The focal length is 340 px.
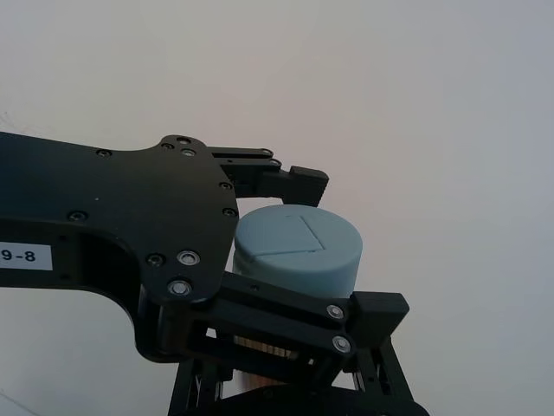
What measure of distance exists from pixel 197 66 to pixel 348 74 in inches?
7.38

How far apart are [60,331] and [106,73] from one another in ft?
1.22

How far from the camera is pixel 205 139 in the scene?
1.419 feet

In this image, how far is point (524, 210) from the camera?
1.081 feet

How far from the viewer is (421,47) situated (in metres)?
0.35

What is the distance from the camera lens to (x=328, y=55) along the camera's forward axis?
38.1cm

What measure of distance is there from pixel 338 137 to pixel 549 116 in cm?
19.9

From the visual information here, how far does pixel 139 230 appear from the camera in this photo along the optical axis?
0.11 meters

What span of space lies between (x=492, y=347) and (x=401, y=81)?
28.7cm

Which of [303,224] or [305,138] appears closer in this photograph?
[303,224]

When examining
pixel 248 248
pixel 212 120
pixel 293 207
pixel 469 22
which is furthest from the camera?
pixel 212 120

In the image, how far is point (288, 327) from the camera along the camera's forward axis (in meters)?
0.11

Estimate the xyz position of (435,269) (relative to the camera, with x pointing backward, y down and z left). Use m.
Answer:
(-0.354, 0.064, -0.168)

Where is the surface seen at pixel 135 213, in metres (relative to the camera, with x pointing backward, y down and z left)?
(-0.116, 0.002, 0.048)

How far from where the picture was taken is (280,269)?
13.2 centimetres

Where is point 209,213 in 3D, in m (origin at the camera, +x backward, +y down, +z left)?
(-0.128, 0.002, 0.025)

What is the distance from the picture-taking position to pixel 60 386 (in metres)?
0.48

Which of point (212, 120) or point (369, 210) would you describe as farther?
point (212, 120)

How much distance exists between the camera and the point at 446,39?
34.2 cm

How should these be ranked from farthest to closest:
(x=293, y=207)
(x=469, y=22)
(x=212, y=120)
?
1. (x=212, y=120)
2. (x=469, y=22)
3. (x=293, y=207)

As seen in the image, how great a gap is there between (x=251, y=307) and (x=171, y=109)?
1.283ft

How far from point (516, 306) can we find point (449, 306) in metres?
0.06

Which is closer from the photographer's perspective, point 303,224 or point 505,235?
point 303,224
